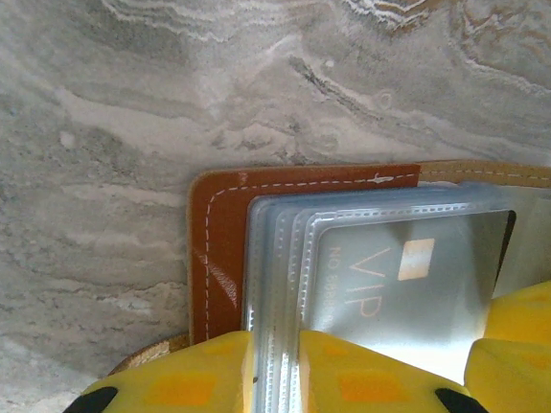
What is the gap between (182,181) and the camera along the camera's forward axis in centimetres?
7.7

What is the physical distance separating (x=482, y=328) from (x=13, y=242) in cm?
11.8

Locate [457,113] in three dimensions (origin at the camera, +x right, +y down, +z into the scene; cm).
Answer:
(4.7, -2.4, 9.7)

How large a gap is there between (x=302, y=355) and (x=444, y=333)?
0.047 meters

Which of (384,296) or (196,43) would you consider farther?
(384,296)

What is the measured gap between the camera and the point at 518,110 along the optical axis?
0.105m

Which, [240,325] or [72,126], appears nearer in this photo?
[72,126]

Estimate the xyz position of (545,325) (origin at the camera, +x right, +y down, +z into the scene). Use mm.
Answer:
(69, 30, 96)

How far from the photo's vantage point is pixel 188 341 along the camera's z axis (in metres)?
0.091

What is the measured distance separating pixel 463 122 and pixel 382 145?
0.082 ft

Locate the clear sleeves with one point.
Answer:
[270,267]

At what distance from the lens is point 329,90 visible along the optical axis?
82mm

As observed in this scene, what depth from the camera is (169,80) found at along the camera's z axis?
0.227ft

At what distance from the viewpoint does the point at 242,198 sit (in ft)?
0.260

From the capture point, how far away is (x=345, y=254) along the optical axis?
0.086 m

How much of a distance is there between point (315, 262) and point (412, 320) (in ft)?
0.116

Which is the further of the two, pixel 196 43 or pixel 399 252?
pixel 399 252

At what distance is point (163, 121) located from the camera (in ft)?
0.234
